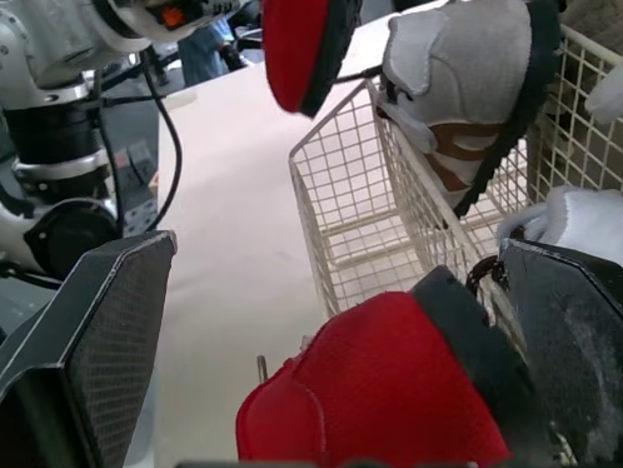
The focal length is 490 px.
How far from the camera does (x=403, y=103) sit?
0.734 ft

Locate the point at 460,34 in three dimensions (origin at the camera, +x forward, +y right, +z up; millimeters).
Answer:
(197, 60, 81)

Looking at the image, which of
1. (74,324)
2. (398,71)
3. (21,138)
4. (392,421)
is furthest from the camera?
(21,138)

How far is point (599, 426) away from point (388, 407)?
5.0 cm

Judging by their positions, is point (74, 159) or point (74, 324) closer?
point (74, 324)

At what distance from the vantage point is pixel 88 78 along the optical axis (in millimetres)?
336

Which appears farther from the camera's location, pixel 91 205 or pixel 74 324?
pixel 91 205

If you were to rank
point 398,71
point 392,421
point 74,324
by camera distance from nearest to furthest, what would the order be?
point 74,324 → point 392,421 → point 398,71

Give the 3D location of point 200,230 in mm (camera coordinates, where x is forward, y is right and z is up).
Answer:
(466, -108, 3)

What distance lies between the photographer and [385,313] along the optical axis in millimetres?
128

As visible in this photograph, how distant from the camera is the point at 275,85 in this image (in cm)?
21.3

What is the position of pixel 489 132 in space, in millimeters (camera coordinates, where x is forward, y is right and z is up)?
(217, 79, 45)

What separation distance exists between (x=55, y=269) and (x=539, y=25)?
0.348 meters

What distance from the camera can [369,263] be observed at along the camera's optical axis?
390mm

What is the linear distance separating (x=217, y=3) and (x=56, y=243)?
21.2 centimetres

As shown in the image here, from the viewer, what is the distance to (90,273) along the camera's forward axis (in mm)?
73

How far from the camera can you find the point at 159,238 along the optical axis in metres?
0.096

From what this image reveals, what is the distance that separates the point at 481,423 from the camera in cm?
11.0

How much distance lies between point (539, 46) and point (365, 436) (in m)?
0.164

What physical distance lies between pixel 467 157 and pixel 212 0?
159mm

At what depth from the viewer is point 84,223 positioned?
1.188 feet

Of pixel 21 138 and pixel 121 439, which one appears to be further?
pixel 21 138

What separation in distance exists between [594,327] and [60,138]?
362 millimetres
